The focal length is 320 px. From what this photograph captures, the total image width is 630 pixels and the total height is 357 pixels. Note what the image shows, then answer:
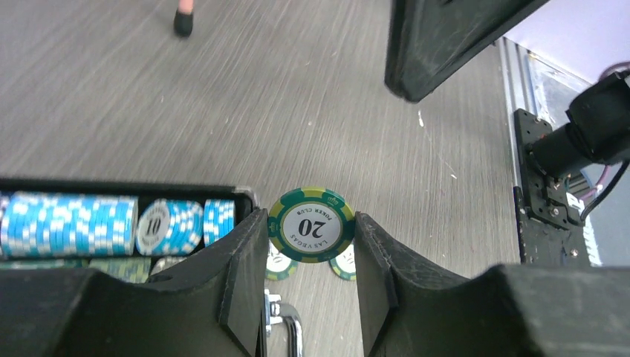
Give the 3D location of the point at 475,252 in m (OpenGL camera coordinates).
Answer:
(0.181, -0.083, -0.360)

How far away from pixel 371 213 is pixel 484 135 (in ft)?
0.823

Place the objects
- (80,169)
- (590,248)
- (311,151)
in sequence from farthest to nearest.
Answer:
(590,248), (311,151), (80,169)

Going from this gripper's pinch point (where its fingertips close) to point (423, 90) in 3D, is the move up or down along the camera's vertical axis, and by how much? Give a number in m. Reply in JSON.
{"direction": "up", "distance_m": 0.054}

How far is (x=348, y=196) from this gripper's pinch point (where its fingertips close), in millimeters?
191

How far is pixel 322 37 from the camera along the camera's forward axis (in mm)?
445

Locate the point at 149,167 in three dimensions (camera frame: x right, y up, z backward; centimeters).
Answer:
(-14.4, 1.0, -27.9)

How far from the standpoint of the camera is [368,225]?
122mm

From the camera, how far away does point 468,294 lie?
4.3 centimetres

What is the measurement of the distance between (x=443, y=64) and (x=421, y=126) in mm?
317

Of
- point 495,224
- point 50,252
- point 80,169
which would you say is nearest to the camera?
point 50,252

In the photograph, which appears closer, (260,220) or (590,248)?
(260,220)

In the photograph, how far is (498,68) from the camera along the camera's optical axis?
1.895ft

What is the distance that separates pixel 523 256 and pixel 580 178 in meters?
0.200

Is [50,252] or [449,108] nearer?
[50,252]

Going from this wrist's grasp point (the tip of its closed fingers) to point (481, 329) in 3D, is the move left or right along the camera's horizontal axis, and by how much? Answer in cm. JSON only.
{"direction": "right", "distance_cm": 2.5}

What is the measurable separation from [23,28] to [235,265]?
1.204 feet

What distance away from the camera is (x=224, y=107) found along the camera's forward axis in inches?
13.22

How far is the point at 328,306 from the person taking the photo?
277mm

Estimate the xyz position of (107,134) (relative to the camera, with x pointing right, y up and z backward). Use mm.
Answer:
(-182, 39, -280)

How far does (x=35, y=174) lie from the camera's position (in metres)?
0.246

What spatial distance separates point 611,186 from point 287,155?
0.422 m

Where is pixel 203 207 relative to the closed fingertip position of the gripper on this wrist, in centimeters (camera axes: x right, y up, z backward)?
(-8.4, -0.4, -10.1)

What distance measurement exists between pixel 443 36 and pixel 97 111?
29.5 cm

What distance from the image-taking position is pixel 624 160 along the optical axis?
37.7 centimetres

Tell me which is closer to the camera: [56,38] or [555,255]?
[56,38]

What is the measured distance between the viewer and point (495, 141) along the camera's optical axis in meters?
0.470
